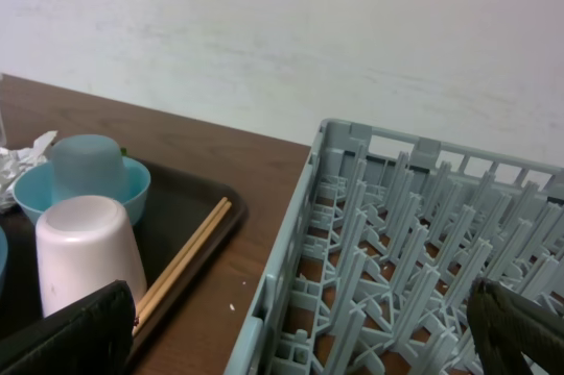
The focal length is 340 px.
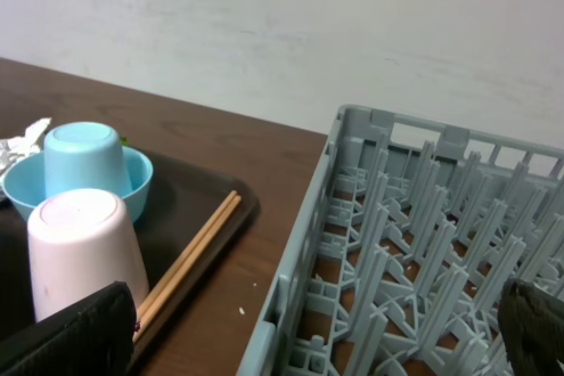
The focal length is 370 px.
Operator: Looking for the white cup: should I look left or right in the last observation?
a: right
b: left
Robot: b: left
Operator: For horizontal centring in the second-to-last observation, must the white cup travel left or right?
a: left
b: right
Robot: b: right
